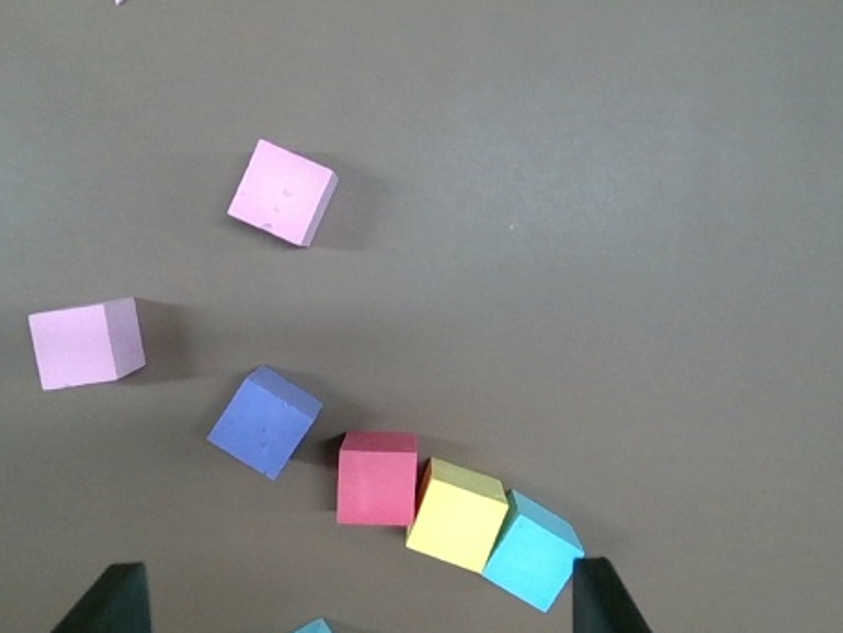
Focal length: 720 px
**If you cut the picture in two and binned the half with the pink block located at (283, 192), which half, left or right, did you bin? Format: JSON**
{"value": "left"}

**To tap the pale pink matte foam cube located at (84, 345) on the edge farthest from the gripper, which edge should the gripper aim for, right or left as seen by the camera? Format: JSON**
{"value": "left"}

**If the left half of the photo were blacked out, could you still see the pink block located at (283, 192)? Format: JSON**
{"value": "no"}

